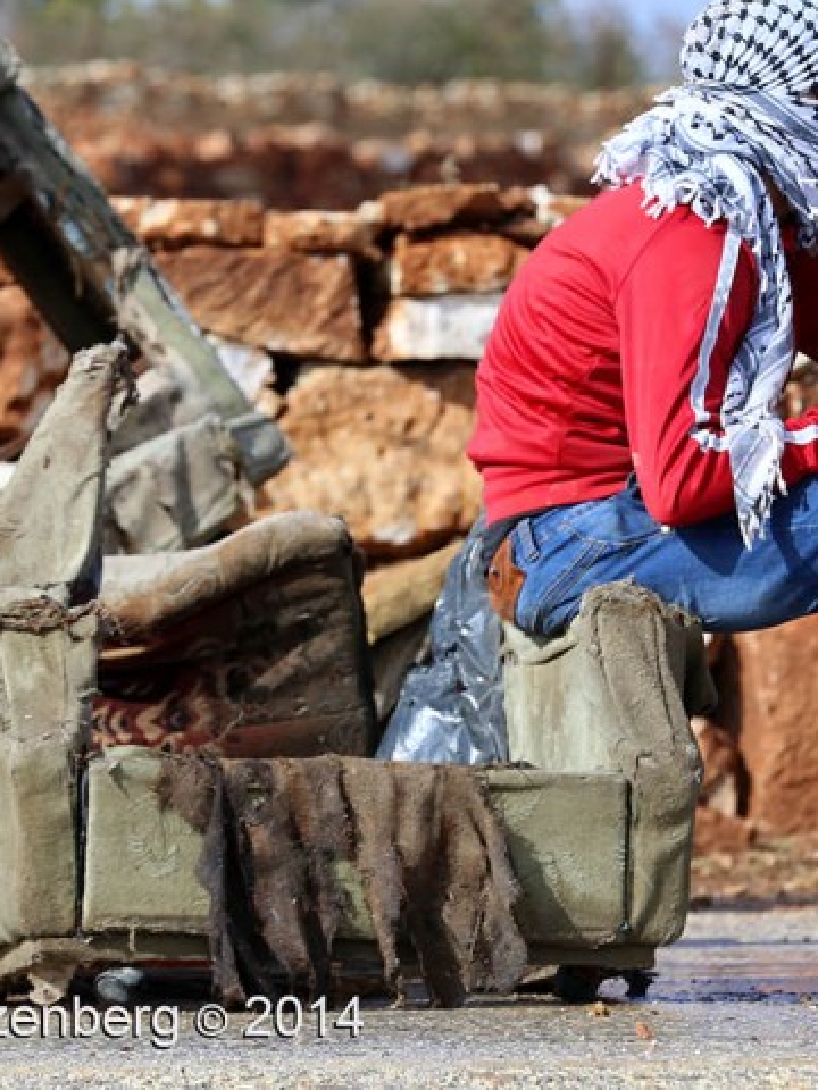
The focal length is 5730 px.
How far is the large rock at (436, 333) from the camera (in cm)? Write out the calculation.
Edge pixels: (374, 329), (493, 328)
True size ≈ 33.6 cm
Size in the image = √((493 - 374)² + (329 - 328)²) = 119 px
Distance = focal length · true size / size in the image = 5730 · 33.6 / 119 = 1617.9 cm
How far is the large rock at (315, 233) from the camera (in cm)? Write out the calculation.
Edge pixels: (263, 228), (382, 235)
True size ≈ 33.7 cm
Size in the image = √((382 - 263)² + (235 - 228)²) = 119 px
Distance = focal length · true size / size in the image = 5730 · 33.7 / 119 = 1622.7 cm
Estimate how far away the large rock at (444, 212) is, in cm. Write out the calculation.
Edge pixels: (380, 216), (508, 204)
True size ≈ 36.7 cm
Size in the image = √((508 - 380)² + (216 - 204)²) = 129 px
Distance = focal length · true size / size in the image = 5730 · 36.7 / 129 = 1630.2 cm
